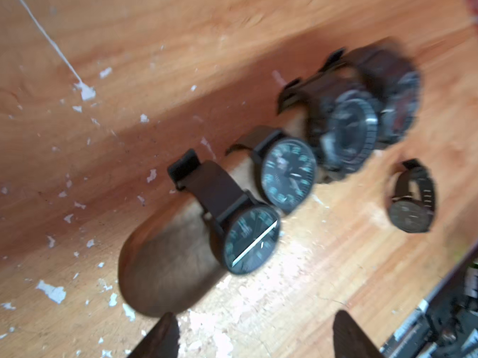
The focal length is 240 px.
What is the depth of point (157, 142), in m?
0.20
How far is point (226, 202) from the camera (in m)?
0.12
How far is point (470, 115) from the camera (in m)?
0.36
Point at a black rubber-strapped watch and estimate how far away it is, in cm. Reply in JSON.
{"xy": [246, 221], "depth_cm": 12.4}
